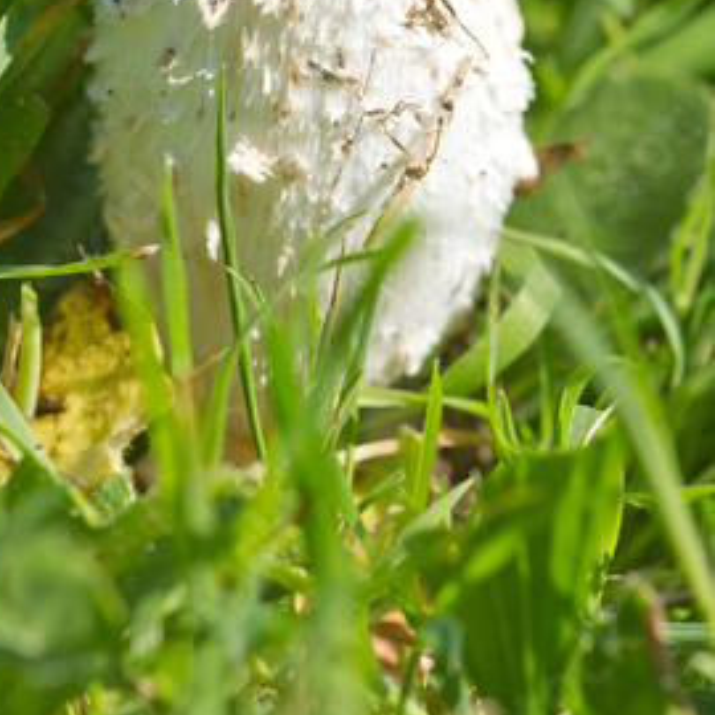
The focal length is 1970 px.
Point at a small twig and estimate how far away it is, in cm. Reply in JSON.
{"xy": [419, 157], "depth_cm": 22.3}
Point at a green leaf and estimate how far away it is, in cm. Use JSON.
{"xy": [25, 6], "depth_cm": 23.8}
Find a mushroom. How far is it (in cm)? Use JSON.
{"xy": [316, 11], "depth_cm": 21.7}
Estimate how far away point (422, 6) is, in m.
0.220
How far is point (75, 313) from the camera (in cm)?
22.8
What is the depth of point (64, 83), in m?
0.252
